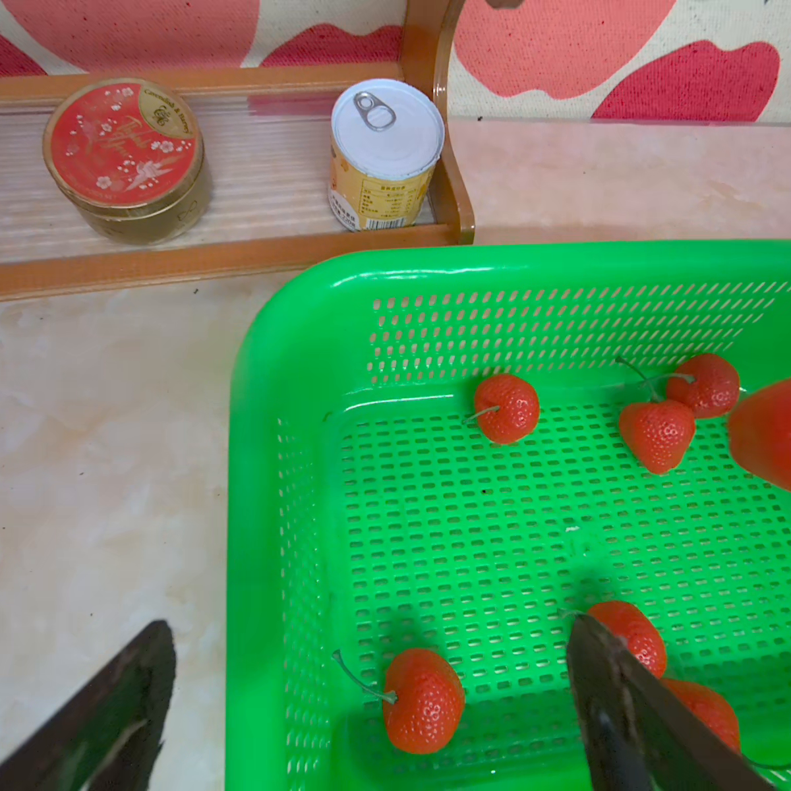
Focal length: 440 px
(1) How wide must the gripper open to fit around the can at (387, 122)?
[A] 3.2 centimeters [B] 6.9 centimeters
Solution: [B] 6.9 centimeters
(2) How far away from the viewer does the can at (387, 122) sit?
[A] 14.9 centimeters [B] 28.7 centimeters
Solution: [B] 28.7 centimeters
(3) Let me know the depth of the green basket.
[A] 36.8 centimeters [B] 17.5 centimeters [C] 25.4 centimeters [D] 53.4 centimeters
Solution: [C] 25.4 centimeters
